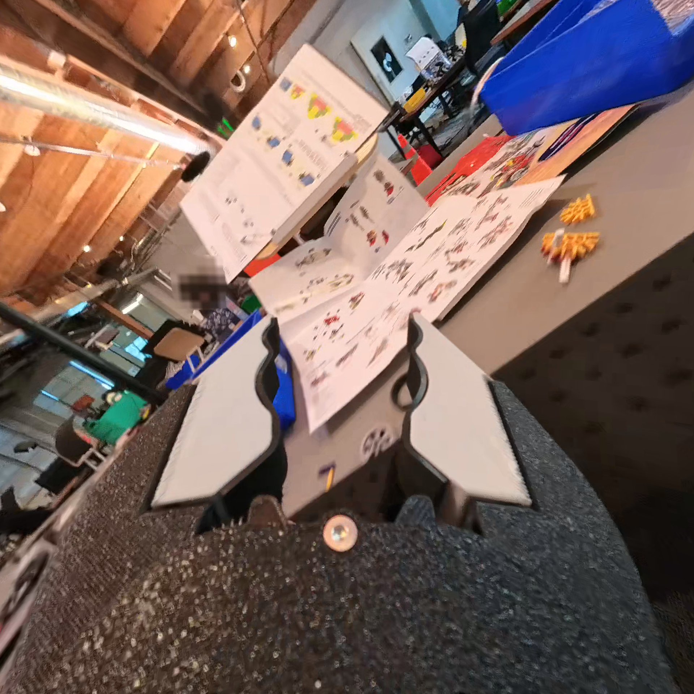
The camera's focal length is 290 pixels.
Give me the direct distance from pixel (591, 450) to pixel (44, 145). [centimetres] Round it. Number only. -> 441
Give me the direct distance from pixel (464, 291) to pixel (407, 279). [centimetres] Round it. Number only. -> 13
Give me the direct distance from pixel (14, 50) to pixel (377, 414). [centimetres] Round it. Number only. -> 398
